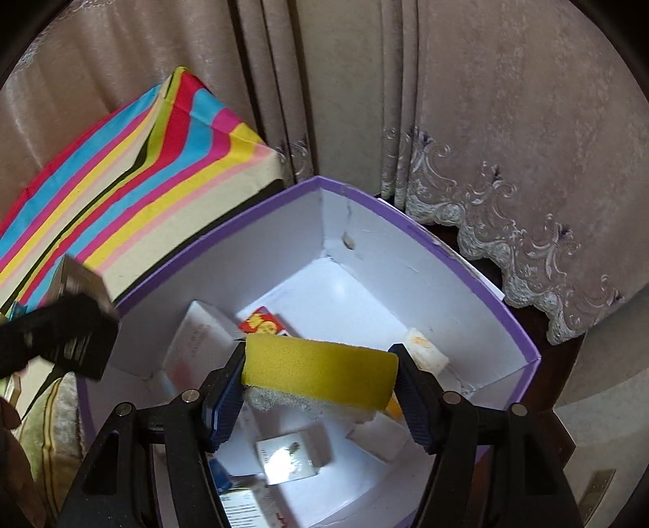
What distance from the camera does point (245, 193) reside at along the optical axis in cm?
24.2

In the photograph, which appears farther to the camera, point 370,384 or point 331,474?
point 331,474

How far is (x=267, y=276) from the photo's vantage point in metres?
0.276

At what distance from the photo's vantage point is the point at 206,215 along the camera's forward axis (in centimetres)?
23.0

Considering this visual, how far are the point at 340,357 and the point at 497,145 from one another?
0.762 meters

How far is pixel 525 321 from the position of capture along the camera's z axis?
0.724 metres

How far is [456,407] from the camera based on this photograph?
6.3 centimetres

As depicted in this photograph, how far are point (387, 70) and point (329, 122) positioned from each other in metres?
0.285

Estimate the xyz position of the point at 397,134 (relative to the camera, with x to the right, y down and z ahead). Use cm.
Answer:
(27.7, -52.3, 75.9)

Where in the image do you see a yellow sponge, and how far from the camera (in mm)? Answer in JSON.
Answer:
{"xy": [321, 372], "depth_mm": 89}

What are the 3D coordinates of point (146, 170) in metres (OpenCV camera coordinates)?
(-0.319, -0.201, 0.346)

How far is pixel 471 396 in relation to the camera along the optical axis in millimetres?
191

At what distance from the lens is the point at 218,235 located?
0.201 meters

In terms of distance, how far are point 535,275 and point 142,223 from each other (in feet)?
3.103

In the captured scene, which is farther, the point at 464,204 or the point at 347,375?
the point at 464,204

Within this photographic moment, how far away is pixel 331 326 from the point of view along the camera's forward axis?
264 millimetres

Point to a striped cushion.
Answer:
[53,427]

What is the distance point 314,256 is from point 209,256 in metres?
0.137

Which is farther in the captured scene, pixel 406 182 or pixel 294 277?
pixel 406 182

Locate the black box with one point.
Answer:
[81, 345]
